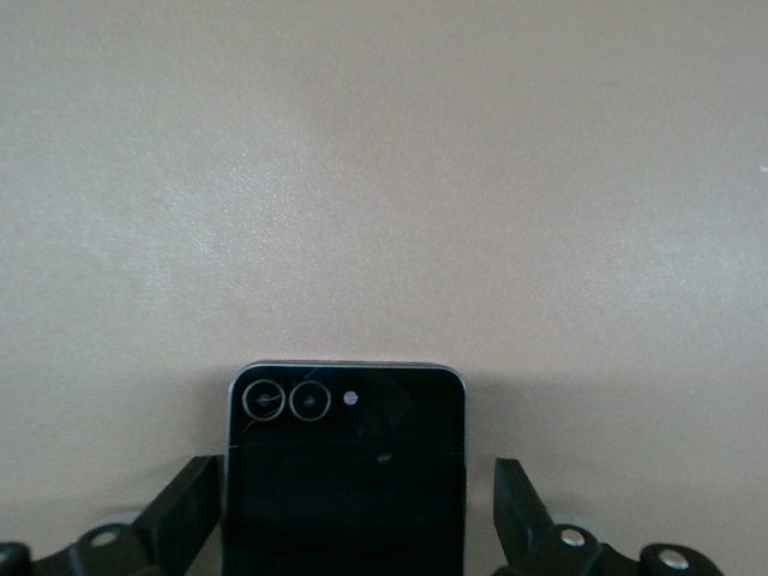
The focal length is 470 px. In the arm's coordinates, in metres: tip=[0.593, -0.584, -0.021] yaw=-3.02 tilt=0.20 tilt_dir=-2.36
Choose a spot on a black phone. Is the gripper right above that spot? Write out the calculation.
Black phone: pixel (346, 475)
Where the gripper would land: (358, 469)
Gap right in the image: about -0.006 m
Gap up in the image: about 0.006 m
Image right, in the arm's axes = (cos(yaw), sin(yaw)) = (cos(-3.02), sin(-3.02)) = (-0.993, -0.121)
Image up, in the arm's axes = (-sin(yaw), cos(yaw)) = (0.121, -0.993)
Move = gap right * image right + gap up * image up = -0.006 * (-0.993, -0.121) + 0.006 * (0.121, -0.993) = (0.007, -0.005) m
Target = tip + move = (0.593, -0.584) + (0.007, -0.005) = (0.600, -0.589) m
Distance to move = sqrt(0.007^2 + (-0.005)^2) = 0.009 m
Lined up (within 0.02 m)? 0.009 < 0.02, so yes
